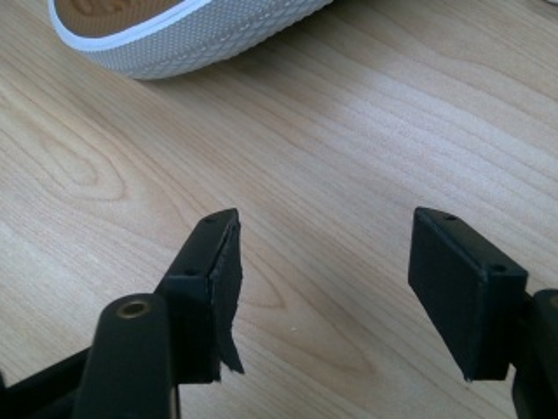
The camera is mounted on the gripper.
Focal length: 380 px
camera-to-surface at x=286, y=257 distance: 145 millimeters.
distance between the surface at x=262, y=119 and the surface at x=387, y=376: 109 millimeters.
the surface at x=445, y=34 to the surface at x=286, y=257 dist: 116 millimeters.
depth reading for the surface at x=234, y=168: 153 millimeters.
